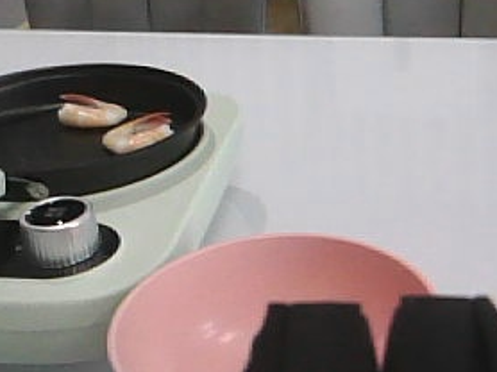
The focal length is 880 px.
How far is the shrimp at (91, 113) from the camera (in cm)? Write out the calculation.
Physical span: about 3.9 cm
Edges: (59, 108), (123, 118)
Apparent span = sqrt((123 - 59)^2 + (118 - 108)^2) = 65 px
Depth = focal length * physical span / apparent span = 880 * 3.9 / 65 = 52.8 cm
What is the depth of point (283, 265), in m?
0.40
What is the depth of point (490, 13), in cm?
133.9
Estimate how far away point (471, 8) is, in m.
1.35
